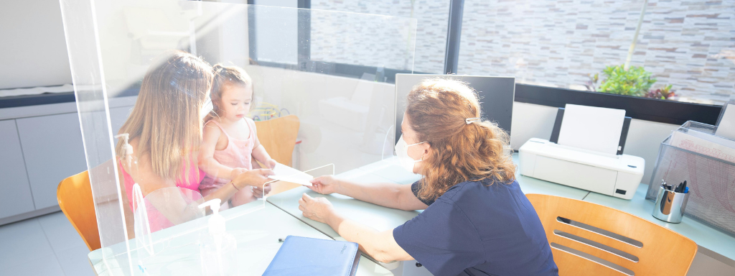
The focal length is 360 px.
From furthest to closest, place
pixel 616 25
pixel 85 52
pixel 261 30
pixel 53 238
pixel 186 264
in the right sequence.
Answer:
pixel 53 238 > pixel 616 25 > pixel 261 30 > pixel 186 264 > pixel 85 52

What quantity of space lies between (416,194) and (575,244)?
1.85 feet

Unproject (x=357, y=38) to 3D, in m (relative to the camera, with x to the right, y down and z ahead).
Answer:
(-0.04, -0.41, 1.51)

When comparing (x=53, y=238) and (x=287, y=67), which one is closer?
(x=287, y=67)

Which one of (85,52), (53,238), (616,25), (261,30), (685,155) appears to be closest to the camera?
(85,52)

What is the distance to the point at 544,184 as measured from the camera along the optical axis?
5.23 feet

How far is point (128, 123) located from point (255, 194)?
1.59 ft

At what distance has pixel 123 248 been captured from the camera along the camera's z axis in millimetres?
850

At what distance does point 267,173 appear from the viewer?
1218mm

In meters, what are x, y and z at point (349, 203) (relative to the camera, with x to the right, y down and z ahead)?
(-0.06, 0.23, 1.27)

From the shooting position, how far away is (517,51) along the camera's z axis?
2090mm

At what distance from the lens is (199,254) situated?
944mm

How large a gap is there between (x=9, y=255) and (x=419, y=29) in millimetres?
2789

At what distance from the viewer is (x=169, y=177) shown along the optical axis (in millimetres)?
912

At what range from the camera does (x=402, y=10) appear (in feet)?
8.21

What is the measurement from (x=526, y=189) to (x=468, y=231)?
2.62 feet

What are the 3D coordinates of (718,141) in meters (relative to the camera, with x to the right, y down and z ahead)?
(1.21, 0.01, 1.26)

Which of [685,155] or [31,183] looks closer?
[685,155]

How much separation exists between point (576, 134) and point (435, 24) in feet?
3.66

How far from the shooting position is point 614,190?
1.45m

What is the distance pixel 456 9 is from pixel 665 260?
1623mm

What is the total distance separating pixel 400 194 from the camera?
4.10 ft

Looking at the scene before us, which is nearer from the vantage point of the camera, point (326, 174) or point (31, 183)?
point (326, 174)
